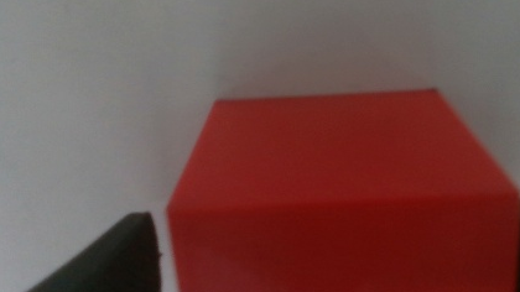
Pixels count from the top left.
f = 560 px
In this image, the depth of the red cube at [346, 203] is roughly 9 cm.
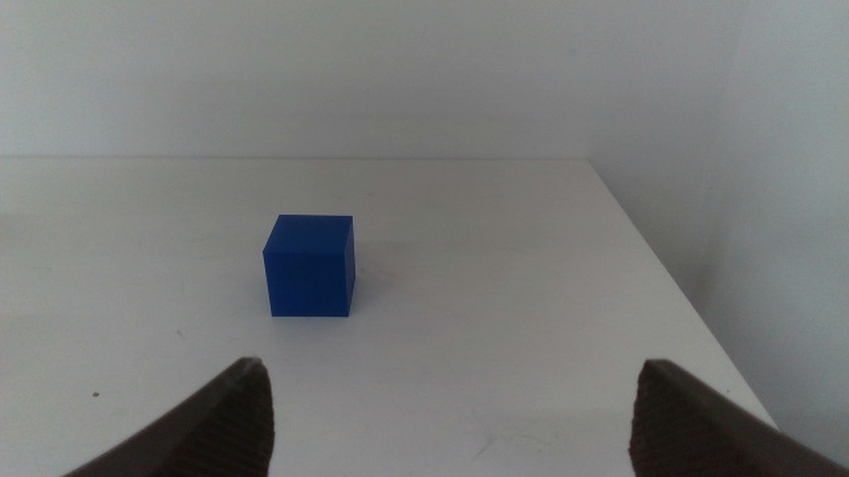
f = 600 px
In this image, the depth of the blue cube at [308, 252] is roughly 38 cm.
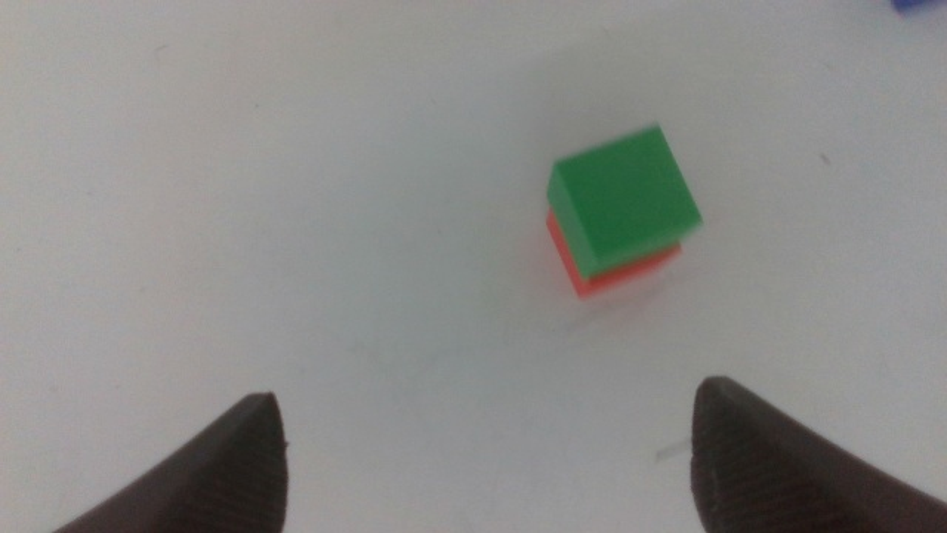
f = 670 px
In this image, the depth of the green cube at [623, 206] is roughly 28 cm.
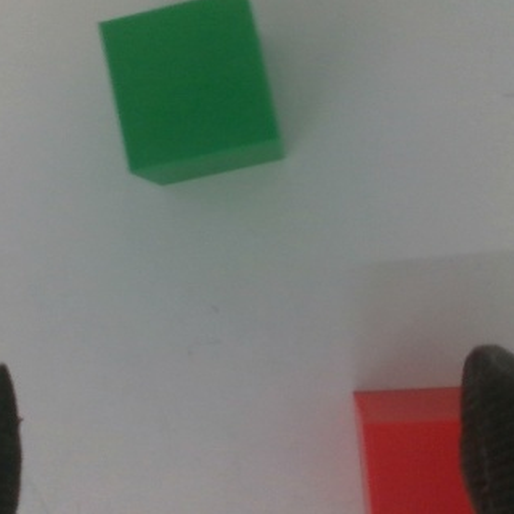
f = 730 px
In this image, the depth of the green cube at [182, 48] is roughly 22 cm.
